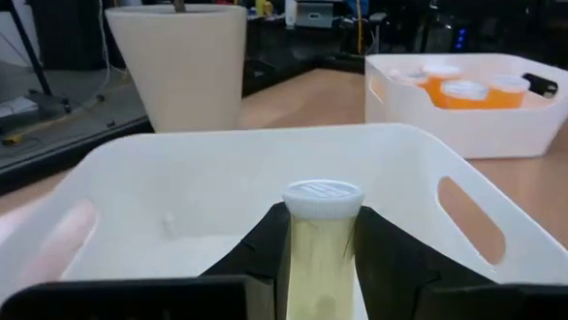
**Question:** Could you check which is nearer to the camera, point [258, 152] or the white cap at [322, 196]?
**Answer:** the white cap at [322, 196]

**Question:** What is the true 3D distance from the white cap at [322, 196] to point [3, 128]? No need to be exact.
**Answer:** approx. 128 inches

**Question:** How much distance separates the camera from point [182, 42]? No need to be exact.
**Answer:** approx. 11 inches

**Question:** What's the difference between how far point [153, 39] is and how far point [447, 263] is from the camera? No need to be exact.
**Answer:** approx. 8 inches

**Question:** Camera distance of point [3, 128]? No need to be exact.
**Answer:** approx. 98 inches

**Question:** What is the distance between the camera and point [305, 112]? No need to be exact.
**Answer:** approx. 18 inches

